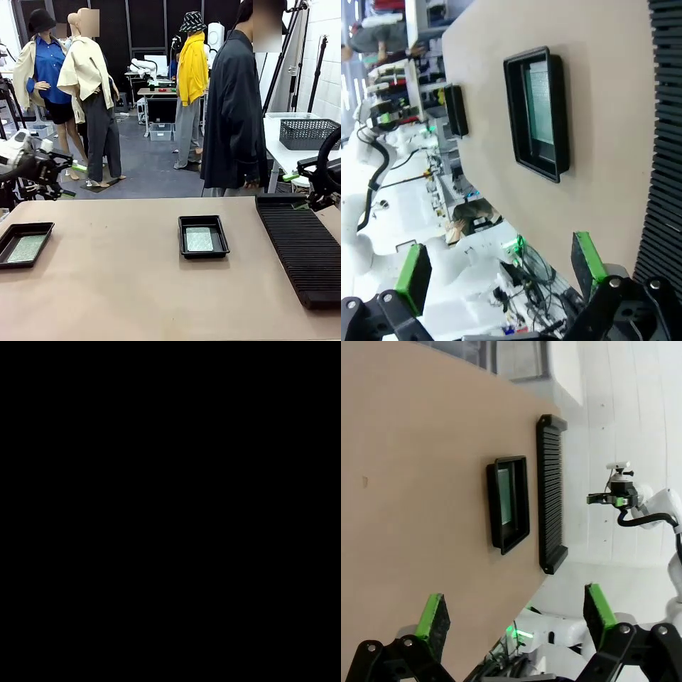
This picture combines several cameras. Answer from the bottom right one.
proximity winner the rack located at (553, 493) vs pixel (573, 543) ... The rack located at (553, 493).
pixel (610, 441) depth from viewpoint ... 1.71 meters.
pixel (572, 356) range from camera ... 1.10 meters.
camera proximity pixel (553, 511) vs pixel (642, 354) ... Pixel (553, 511).
